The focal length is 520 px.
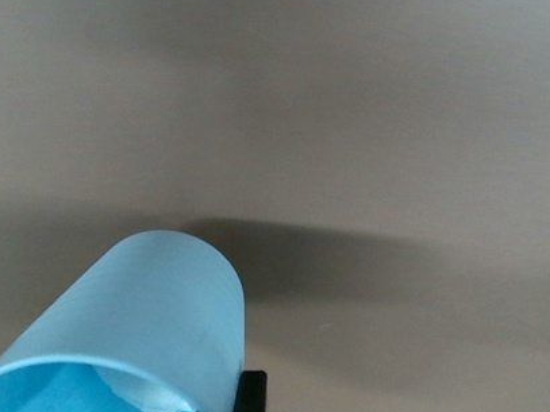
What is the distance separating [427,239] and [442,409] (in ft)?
0.292

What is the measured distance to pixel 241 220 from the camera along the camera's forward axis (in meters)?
0.205

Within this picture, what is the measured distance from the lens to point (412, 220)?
192mm

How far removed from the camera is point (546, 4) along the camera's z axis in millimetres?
153

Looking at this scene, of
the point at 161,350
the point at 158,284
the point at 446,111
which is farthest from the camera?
the point at 446,111

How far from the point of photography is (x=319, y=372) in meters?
0.234

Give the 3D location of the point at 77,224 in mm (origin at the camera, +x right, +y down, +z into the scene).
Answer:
(-83, 8, 219)

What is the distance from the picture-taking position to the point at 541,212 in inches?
7.19

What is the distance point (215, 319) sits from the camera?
0.473ft

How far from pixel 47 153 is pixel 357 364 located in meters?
0.156

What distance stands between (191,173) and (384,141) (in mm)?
73

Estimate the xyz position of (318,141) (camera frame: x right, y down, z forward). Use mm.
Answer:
(15, -23, 184)

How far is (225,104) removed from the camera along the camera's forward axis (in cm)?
18.4

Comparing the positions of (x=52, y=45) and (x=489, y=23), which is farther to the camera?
(x=52, y=45)

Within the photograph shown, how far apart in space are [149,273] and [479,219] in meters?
0.117

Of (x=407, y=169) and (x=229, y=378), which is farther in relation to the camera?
(x=407, y=169)

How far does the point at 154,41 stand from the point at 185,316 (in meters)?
0.097

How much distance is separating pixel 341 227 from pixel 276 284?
0.038 metres

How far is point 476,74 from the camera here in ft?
0.542

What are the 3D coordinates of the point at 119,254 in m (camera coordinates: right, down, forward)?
(-0.049, 0.015, 0.165)

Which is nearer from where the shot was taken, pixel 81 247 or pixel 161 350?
pixel 161 350

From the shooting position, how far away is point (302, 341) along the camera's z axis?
0.228 m

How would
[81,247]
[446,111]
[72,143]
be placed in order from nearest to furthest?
[446,111] < [72,143] < [81,247]
